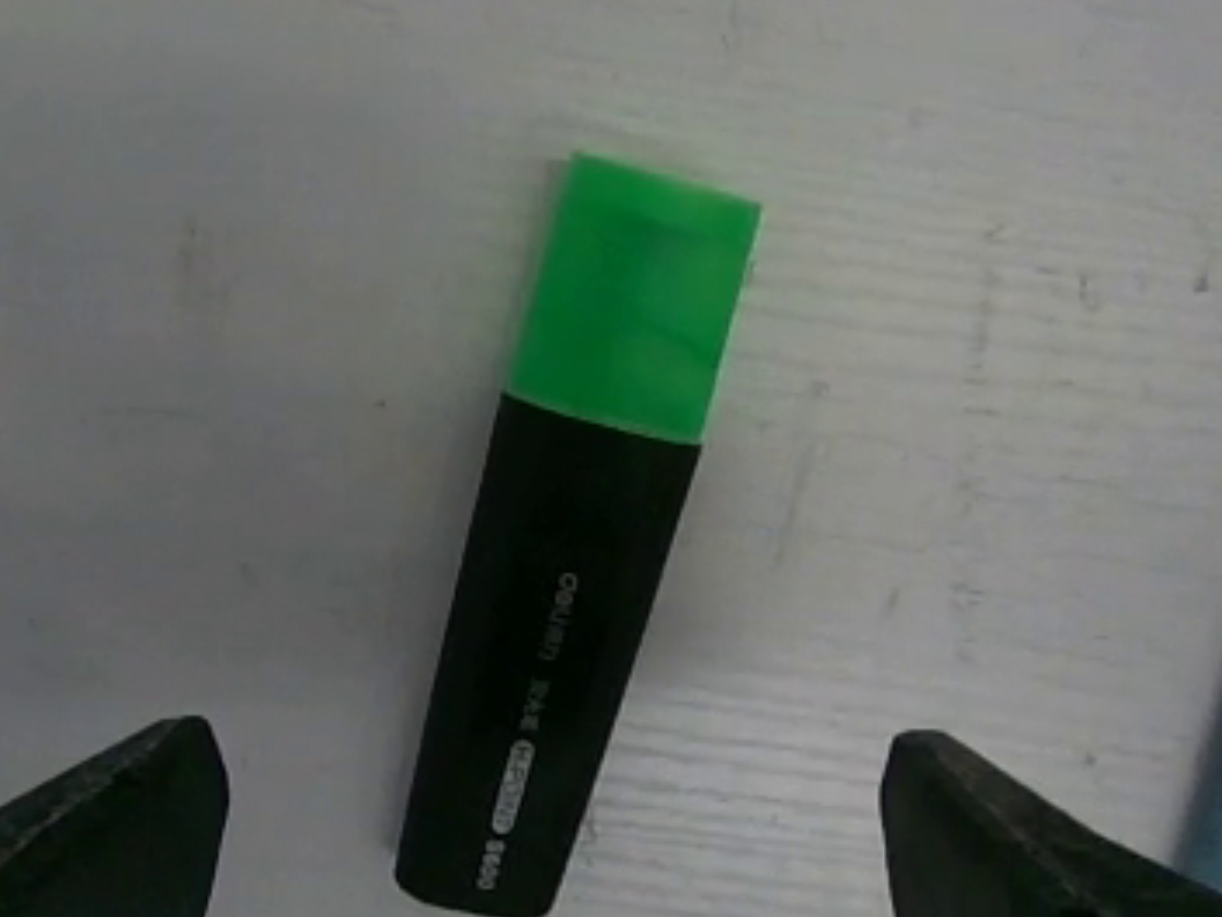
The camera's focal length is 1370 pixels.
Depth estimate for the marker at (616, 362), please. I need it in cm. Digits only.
17.4
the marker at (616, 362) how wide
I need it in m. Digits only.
0.026
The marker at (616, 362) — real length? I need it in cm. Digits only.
10.3
